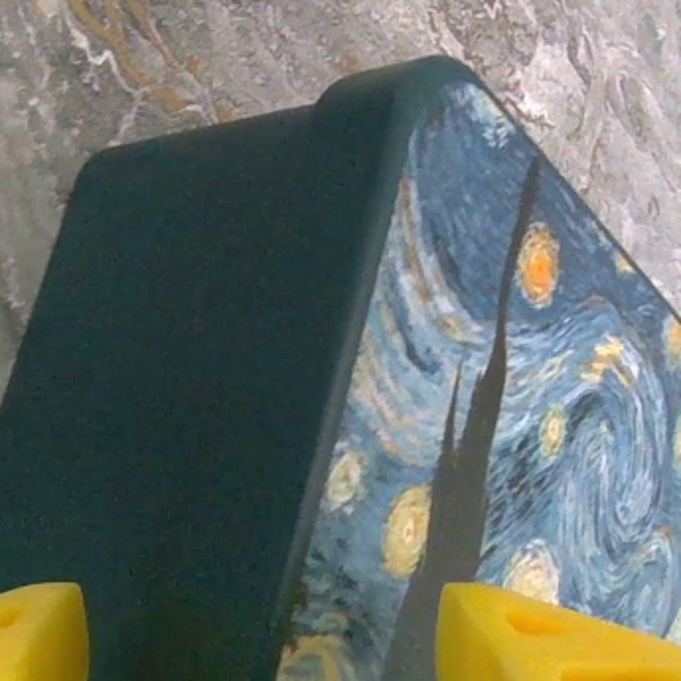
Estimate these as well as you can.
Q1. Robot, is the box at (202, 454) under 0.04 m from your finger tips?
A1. yes

